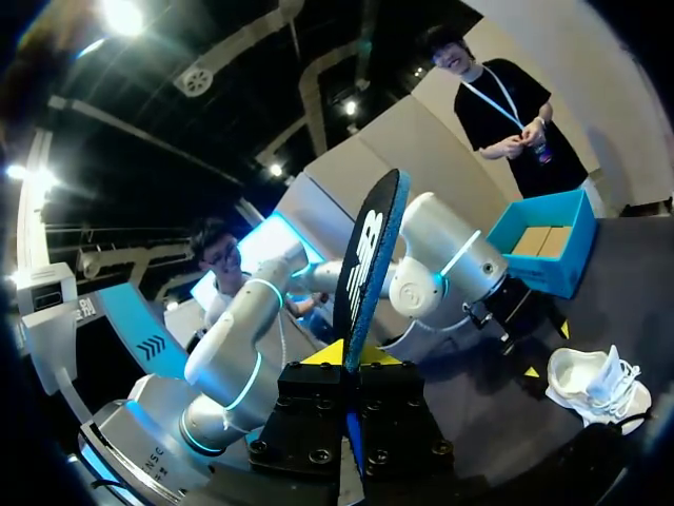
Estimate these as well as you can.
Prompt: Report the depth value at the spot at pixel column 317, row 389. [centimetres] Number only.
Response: 7.4

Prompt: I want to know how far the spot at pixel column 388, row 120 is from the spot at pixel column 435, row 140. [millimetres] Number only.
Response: 522

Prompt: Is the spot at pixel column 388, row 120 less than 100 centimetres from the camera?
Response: No

